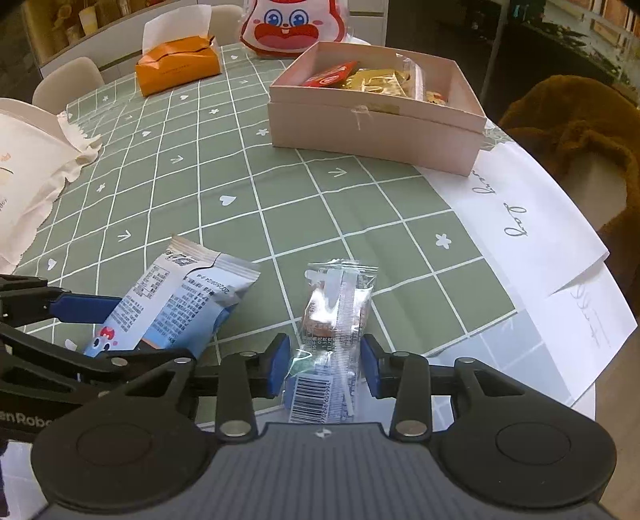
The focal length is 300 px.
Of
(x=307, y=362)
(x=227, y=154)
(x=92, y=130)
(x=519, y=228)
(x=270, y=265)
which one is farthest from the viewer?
(x=92, y=130)

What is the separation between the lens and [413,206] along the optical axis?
23.2cm

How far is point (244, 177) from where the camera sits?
0.257 m

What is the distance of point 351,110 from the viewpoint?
23.1cm

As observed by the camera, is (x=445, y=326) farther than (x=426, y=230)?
No

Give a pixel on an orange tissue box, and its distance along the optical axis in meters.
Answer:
[178,66], 0.388 meters

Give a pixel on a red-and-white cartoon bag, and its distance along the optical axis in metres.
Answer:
(294, 26), 0.407 metres

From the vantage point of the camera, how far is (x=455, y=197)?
0.241 meters

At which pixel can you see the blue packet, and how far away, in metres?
[175, 300], 0.149 metres

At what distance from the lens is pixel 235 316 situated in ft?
0.597

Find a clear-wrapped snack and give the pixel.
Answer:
(336, 320)

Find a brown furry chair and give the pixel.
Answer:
(579, 132)

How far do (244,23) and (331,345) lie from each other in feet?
2.002

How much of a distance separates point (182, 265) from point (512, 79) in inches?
94.33

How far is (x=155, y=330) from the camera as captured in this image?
0.139 metres

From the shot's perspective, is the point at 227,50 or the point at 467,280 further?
the point at 227,50

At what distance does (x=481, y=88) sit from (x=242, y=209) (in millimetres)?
2491

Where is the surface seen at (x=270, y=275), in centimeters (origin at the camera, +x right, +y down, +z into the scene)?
(-3.6, 0.3, 19.8)

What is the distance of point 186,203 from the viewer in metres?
0.241

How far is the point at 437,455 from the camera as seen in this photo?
0.048 metres

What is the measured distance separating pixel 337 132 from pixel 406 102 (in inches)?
2.75

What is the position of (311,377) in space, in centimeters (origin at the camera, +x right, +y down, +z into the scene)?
(-0.5, 4.7, 12.4)

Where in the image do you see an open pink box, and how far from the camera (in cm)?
(371, 128), 24.3 cm
